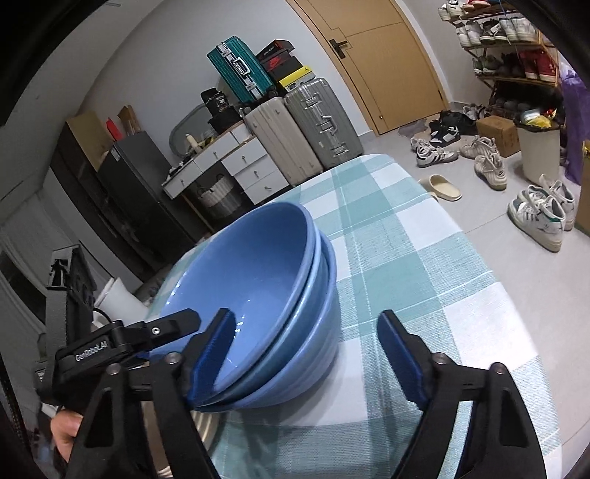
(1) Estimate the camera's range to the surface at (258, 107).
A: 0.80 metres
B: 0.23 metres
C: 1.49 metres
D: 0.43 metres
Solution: C
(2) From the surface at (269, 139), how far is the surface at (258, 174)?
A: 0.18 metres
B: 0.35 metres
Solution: B
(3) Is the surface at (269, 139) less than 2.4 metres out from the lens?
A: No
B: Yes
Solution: B
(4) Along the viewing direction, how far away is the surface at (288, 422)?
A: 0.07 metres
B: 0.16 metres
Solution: B
